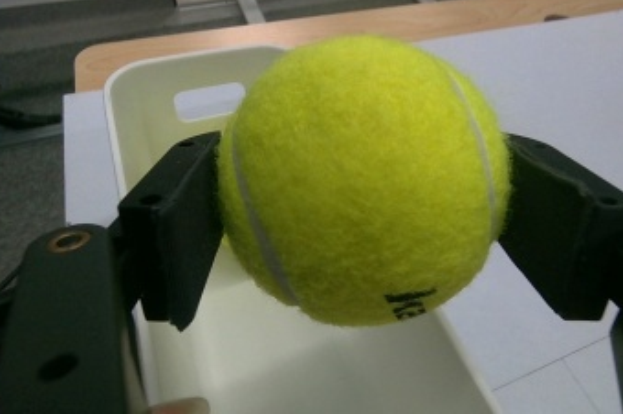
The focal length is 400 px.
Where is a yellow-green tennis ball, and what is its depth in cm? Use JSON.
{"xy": [365, 158], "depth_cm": 7.6}
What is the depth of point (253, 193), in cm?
8.5
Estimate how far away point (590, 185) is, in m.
0.080
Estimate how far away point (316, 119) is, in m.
0.078
